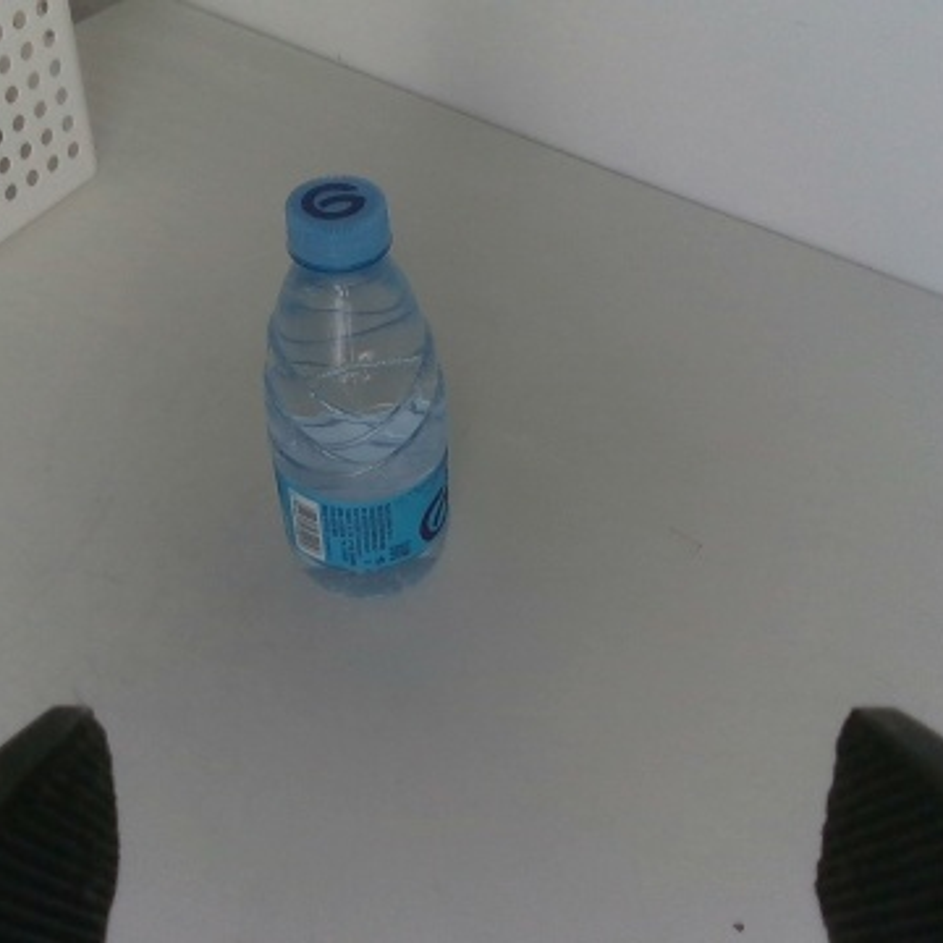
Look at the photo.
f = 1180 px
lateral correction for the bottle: Left.
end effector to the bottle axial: 0.264 metres.
